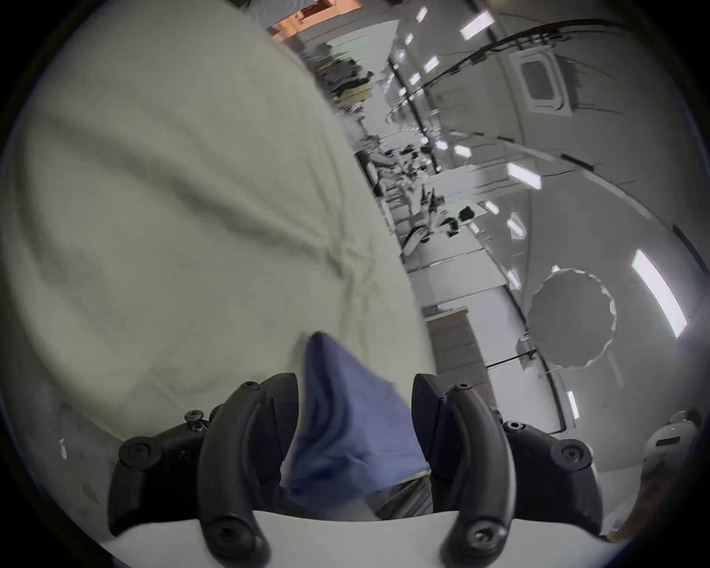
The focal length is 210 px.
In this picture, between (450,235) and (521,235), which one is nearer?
(450,235)

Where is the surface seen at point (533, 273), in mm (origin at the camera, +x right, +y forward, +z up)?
(7357, 6618, 451)

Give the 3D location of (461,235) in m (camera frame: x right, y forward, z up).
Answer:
(2.264, 4.034, 1.044)

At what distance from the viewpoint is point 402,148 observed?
3.35 metres

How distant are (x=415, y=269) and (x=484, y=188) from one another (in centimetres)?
417.8

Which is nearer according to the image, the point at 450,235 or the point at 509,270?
the point at 450,235

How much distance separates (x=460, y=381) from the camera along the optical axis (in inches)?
45.00

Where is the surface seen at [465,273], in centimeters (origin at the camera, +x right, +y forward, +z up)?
(187.3, 326.3, 18.6)

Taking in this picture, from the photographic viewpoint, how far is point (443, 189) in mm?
5579

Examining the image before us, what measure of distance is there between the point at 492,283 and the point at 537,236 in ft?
18.52

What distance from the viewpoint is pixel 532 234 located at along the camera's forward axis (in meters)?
5.99

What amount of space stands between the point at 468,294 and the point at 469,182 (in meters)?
4.42

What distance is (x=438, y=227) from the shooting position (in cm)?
260.8

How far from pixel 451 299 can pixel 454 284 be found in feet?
1.12

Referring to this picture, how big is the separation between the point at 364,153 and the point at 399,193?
1454 millimetres

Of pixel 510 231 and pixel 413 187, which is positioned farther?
pixel 510 231

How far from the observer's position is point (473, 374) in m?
1.13

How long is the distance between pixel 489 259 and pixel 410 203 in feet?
6.03

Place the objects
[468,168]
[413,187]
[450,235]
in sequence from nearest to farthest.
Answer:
[450,235]
[413,187]
[468,168]

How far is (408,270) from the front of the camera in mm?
3996

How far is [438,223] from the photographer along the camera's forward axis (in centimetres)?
266.2

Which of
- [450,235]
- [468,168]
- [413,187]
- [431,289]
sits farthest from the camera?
[468,168]

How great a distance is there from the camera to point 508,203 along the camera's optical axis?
6610 millimetres
